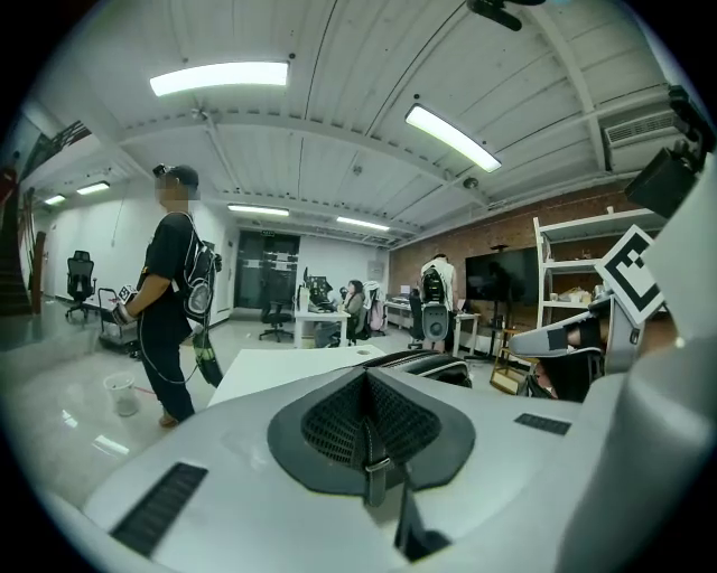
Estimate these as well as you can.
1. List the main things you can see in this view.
People, backpacks, desks, office chairs, shelves, a screen, ceiling lights
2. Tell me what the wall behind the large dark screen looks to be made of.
It looks like it is made of brick.
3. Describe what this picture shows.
A fisheye view of a bright indoor workspace, where a person in dark clothes and a cap stands on the left wearing a backpack, with other people, desks and shelves further back.
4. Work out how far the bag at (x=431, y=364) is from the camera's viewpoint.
Approximately 0.19 metres
